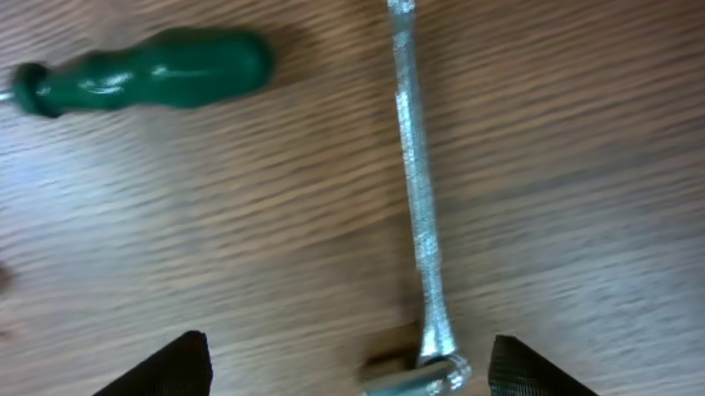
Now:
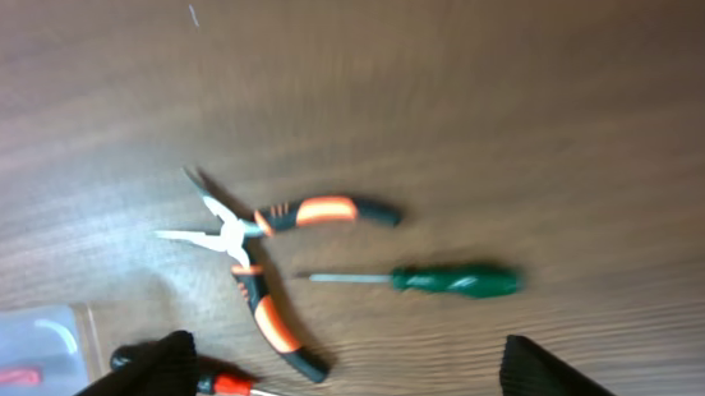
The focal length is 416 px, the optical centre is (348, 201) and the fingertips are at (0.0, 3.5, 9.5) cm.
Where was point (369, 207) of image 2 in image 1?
out of view
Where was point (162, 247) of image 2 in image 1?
out of view
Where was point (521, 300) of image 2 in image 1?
[293, 104]
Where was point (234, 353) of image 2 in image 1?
out of view
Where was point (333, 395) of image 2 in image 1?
[7, 325]
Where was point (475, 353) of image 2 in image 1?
[227, 217]
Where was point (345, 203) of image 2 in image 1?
out of view
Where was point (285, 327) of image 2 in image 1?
out of view
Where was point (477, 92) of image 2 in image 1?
out of view
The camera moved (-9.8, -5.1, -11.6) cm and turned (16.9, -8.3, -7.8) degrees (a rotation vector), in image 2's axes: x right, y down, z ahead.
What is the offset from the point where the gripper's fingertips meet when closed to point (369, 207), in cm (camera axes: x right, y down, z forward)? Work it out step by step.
In image 1: out of view, so can't triangulate
Depth by eye ≈ 25.3 cm
Right of the camera = (x − centre x) × depth ÷ focal length = (369 − 348) × 25.3 ÷ 416 = 1.3 cm
Down from the camera = (y − centre y) × depth ÷ focal length = (207 − 201) × 25.3 ÷ 416 = 0.4 cm
Offset = (right, down, depth) − fingertips = (1.3, 0.4, 25.3) − (0.0, 3.5, 9.5) = (1.3, -3.1, 15.8) cm
Between the fingers? no
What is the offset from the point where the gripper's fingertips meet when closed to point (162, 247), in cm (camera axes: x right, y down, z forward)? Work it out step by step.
In image 1: out of view, so can't triangulate
Depth by eye ≈ 28.9 cm
Right of the camera = (x − centre x) × depth ÷ focal length = (162 − 348) × 28.9 ÷ 416 = -12.9 cm
Down from the camera = (y − centre y) × depth ÷ focal length = (247 − 201) × 28.9 ÷ 416 = 3.2 cm
Offset = (right, down, depth) − fingertips = (-12.9, 3.2, 28.9) − (0.0, 3.5, 9.5) = (-12.9, -0.3, 19.4) cm
Between the fingers? no
